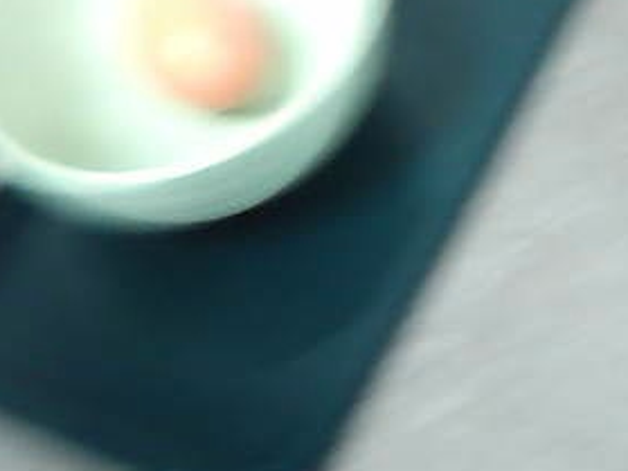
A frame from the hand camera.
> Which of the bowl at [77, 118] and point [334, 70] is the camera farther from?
the bowl at [77, 118]
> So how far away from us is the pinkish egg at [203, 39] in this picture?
349 millimeters
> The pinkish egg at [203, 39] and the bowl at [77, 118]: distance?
50 millimeters
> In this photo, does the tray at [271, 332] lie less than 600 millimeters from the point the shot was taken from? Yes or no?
yes
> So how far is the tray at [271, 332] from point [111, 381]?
52 millimeters
